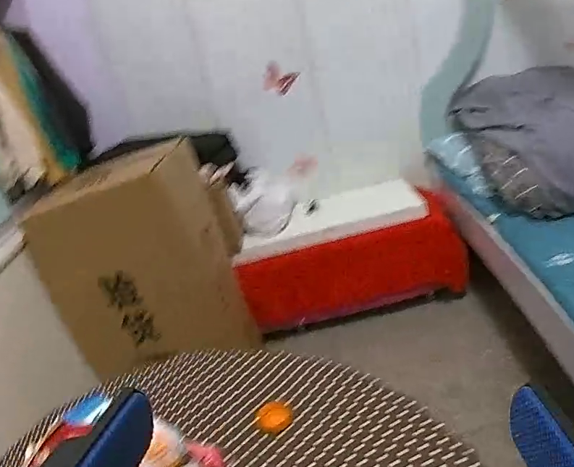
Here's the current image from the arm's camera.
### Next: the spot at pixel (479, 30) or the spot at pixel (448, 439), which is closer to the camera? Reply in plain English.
The nearer to the camera, of the spot at pixel (479, 30) and the spot at pixel (448, 439), is the spot at pixel (448, 439).

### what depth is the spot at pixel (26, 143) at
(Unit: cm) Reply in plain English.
The distance from the camera to the spot at pixel (26, 143) is 114 cm.

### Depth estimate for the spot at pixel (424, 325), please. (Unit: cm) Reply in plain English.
The z-distance from the camera to the spot at pixel (424, 325) is 150 cm.

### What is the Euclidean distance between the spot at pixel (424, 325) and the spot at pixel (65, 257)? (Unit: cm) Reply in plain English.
A string stretched from the spot at pixel (424, 325) to the spot at pixel (65, 257) would measure 118 cm.

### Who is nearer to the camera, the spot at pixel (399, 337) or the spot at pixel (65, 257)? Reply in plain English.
Between the spot at pixel (399, 337) and the spot at pixel (65, 257), the one more in the foreground is the spot at pixel (65, 257).

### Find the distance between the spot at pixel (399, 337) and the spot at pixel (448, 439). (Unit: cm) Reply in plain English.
The straight-line distance between the spot at pixel (399, 337) and the spot at pixel (448, 439) is 121 cm.

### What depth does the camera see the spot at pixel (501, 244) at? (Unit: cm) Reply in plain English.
The photo places the spot at pixel (501, 244) at a depth of 112 cm.

